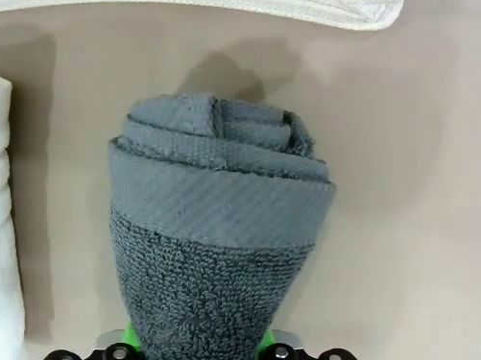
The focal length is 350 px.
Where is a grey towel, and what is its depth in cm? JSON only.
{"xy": [222, 187], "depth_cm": 8.9}
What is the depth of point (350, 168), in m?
0.153
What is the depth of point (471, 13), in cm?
11.2
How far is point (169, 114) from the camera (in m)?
0.095
